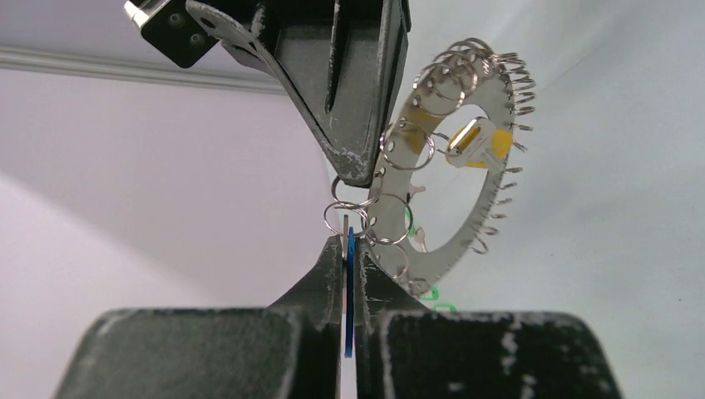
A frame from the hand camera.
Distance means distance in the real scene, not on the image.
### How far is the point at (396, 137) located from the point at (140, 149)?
75 centimeters.

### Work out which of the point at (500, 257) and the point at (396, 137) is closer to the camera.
The point at (396, 137).

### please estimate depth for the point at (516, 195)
41 centimeters.

